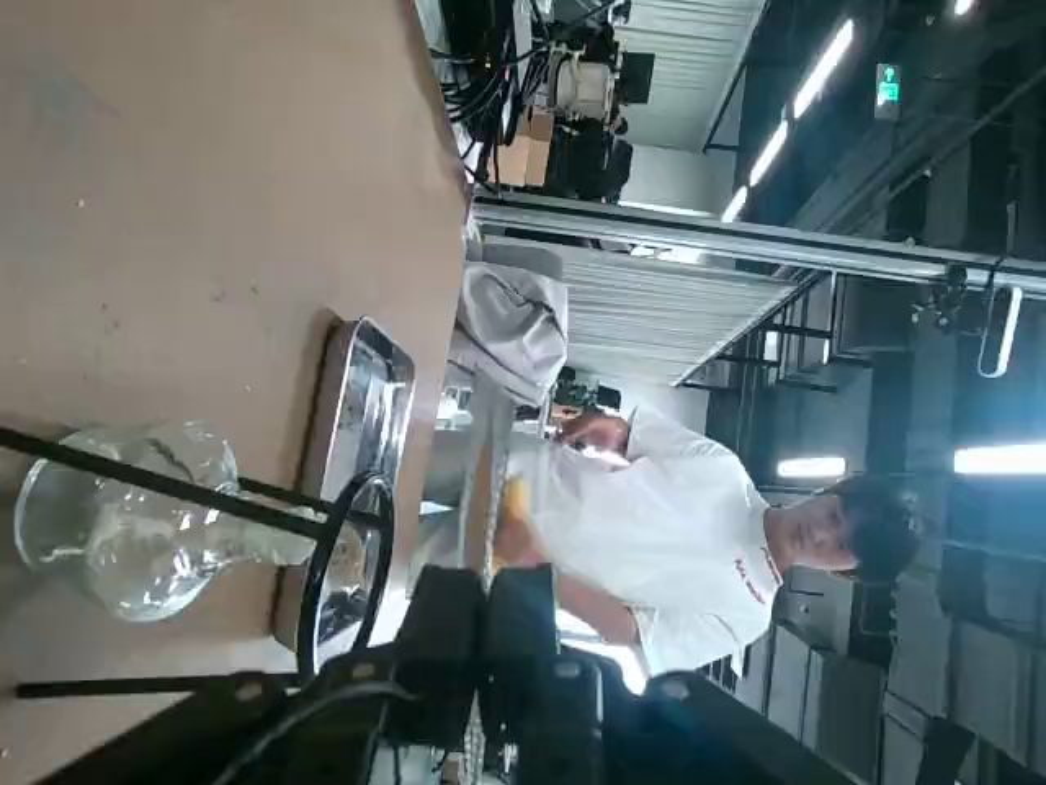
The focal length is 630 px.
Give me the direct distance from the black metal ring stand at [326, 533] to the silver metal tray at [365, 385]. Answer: 395 millimeters
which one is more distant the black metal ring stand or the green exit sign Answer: The green exit sign
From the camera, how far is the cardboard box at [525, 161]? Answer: 2731 millimeters
